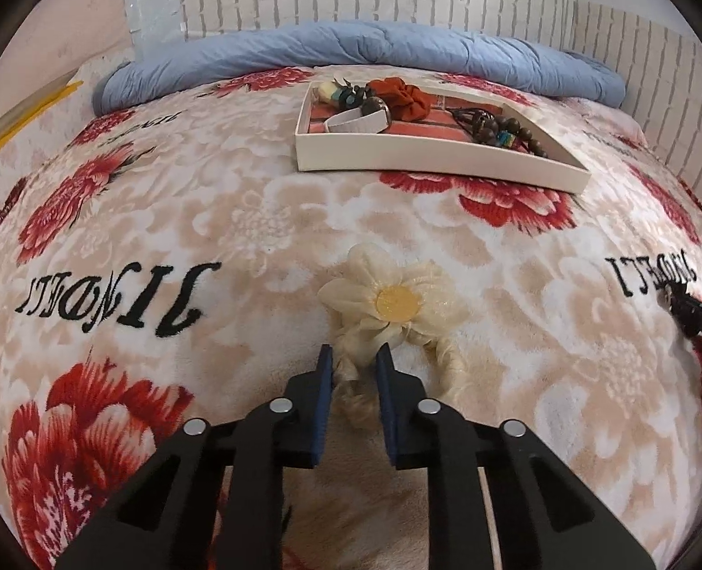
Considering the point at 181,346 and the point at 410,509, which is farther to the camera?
the point at 181,346

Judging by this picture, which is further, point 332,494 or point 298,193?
point 298,193

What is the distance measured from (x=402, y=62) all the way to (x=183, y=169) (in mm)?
713

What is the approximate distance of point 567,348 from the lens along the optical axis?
0.129 m

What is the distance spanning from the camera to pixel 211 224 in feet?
0.619

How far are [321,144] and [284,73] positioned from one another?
21.82 inches

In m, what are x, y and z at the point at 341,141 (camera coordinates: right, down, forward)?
(-0.008, -0.116, 0.208)

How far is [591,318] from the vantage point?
0.466ft

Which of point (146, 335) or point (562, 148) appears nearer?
point (146, 335)

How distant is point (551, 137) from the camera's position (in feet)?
0.908

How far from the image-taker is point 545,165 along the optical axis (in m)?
0.220

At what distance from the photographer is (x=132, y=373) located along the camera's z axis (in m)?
0.113

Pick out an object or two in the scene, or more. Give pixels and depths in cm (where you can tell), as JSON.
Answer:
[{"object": "flower scrunchie", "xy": [391, 308], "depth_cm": 12.5}, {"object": "bed blanket", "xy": [245, 212], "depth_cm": 19.6}, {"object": "white band", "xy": [357, 121]}, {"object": "rust scrunchie", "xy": [400, 96], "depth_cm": 27.5}, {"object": "wooden bead bracelet", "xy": [505, 130]}, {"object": "white tray", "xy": [437, 160], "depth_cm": 22.4}]

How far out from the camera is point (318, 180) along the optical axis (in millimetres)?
223

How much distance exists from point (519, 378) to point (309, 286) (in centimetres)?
12.5

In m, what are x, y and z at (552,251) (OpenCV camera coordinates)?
(0.160, -0.026, 0.181)

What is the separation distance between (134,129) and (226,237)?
523mm

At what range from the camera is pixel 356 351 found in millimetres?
121
